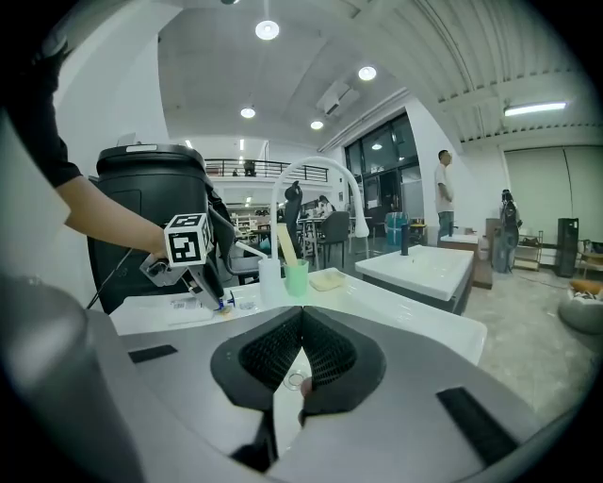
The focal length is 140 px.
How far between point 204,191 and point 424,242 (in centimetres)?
453.5

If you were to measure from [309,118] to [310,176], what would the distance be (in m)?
2.569

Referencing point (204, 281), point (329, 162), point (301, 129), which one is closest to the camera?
point (204, 281)

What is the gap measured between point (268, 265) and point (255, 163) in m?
6.430

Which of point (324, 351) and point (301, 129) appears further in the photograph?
point (301, 129)

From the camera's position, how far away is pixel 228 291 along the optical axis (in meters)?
0.368

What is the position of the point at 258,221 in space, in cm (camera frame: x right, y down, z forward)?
(-174.0, -64.6, 547.4)

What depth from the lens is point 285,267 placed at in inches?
14.67

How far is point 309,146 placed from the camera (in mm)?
6255

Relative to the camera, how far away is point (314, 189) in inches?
256.63

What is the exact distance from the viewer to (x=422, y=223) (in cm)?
328.9

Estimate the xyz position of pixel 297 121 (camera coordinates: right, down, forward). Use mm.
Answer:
(-216, -4727, 4846)

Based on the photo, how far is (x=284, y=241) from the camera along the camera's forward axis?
1.305ft

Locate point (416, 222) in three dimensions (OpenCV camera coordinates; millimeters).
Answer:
(3285, -441, 3441)

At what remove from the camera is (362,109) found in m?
3.899

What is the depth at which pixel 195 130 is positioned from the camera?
386.0cm

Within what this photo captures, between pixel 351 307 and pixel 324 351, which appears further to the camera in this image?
pixel 351 307

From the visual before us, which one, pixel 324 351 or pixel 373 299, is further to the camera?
pixel 373 299

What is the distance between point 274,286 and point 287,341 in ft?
0.868

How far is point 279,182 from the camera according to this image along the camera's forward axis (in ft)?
1.062

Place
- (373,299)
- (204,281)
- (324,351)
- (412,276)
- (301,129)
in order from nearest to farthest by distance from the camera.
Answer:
(324,351) → (204,281) → (373,299) → (412,276) → (301,129)

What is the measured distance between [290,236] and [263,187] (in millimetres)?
5092

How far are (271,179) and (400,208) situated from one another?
5.061m
